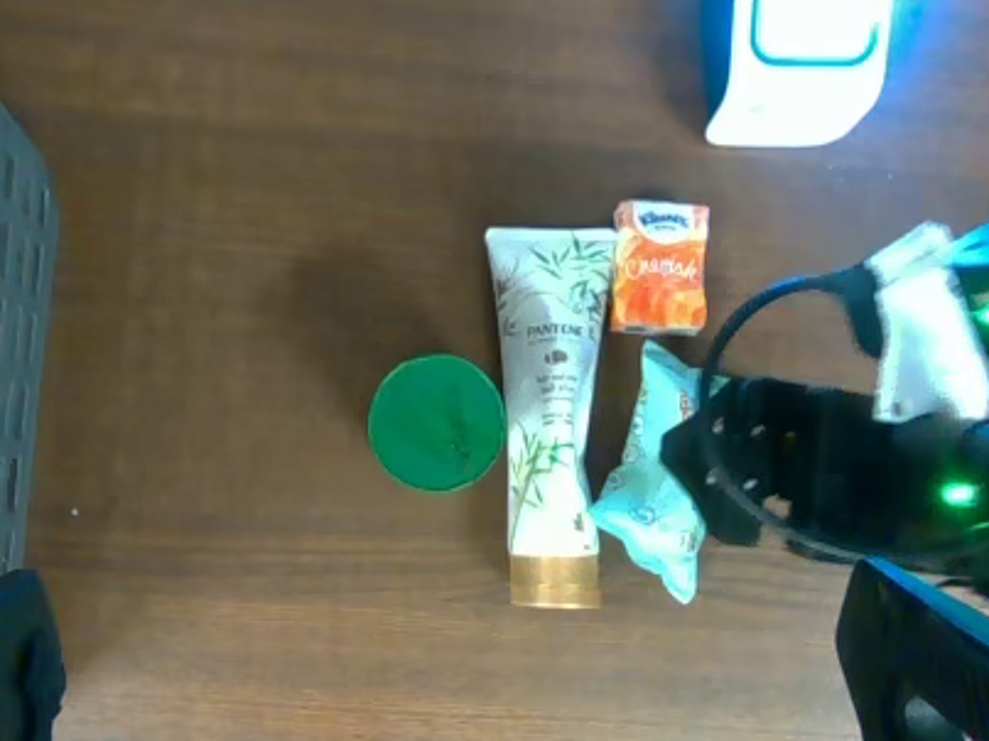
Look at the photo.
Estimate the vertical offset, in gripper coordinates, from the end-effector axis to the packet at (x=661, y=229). down: 3.1 inches
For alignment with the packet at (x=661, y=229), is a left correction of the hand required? no
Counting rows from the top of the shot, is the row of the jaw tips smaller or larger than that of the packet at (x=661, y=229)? larger
